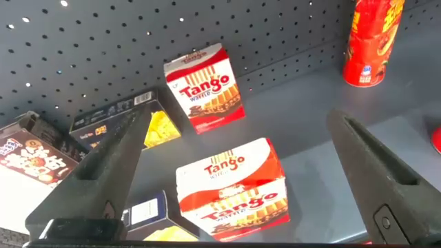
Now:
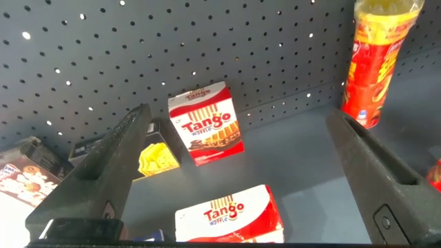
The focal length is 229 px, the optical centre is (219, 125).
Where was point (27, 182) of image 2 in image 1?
[31, 157]
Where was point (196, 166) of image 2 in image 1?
[197, 134]
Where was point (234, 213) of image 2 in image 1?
[235, 165]
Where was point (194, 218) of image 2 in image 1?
[195, 174]
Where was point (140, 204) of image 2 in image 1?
[144, 174]
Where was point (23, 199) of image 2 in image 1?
[29, 174]
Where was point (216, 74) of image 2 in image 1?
[212, 35]
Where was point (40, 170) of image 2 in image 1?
[42, 144]
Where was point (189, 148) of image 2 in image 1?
[188, 115]
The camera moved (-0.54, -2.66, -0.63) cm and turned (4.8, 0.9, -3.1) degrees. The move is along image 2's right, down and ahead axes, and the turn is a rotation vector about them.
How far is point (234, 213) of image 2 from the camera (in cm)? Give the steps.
Match in image 1: (235, 165)
Lens distortion: small
Corrected for the turn = (235, 165) rotated by (-4.8, -0.9, 3.1) degrees = (229, 186)
Parallax in y = 186 - 213 = -27 px
Pixels from centre = 186 - 125 = 61 px
Depth = (focal length * move down - pixels from centre * move ahead) / parallax = (229 * (-2.66) - 61 * (-0.63)) / (-27) = (-609.14 - (-38.43)) / (-27) = -570.71 / (-27) = 21.1 cm
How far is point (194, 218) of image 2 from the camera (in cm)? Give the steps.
Match in image 1: (195, 174)
Lens distortion: small
Corrected for the turn = (195, 174) rotated by (-4.8, -0.9, 3.1) degrees = (188, 193)
Parallax in y = 193 - 218 = -25 px
Pixels from centre = 193 - 125 = 68 px
Depth = (focal length * move down - pixels from centre * move ahead) / parallax = (229 * (-2.66) - 68 * (-0.63)) / (-25) = (-609.14 - (-42.84)) / (-25) = -566.3 / (-25) = 22.7 cm
